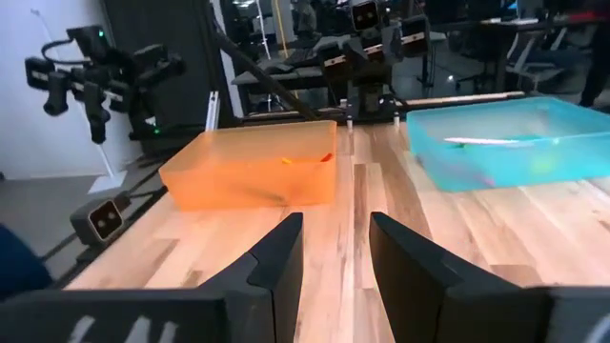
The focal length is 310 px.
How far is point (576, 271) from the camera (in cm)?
28.4
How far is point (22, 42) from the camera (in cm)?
257.8
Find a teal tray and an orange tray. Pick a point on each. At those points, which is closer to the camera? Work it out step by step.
Teal tray: at (538, 128), depth ≈ 56.2 cm
Orange tray: at (257, 166), depth ≈ 40.9 cm
Compare the depths: 40.9 < 56.2
Closer: orange tray
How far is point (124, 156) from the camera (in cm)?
313.5
